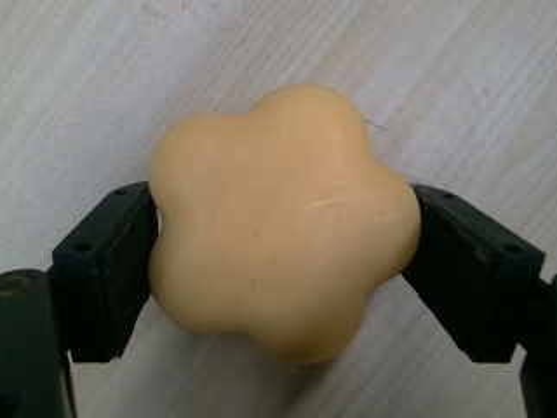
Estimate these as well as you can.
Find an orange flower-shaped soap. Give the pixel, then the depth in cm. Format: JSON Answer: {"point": [282, 223], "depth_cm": 7.9}
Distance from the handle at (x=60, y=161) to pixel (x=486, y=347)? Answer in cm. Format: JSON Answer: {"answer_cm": null}
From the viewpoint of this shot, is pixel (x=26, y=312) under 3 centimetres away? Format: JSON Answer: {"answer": false}
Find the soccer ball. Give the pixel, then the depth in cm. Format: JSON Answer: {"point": null, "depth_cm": null}
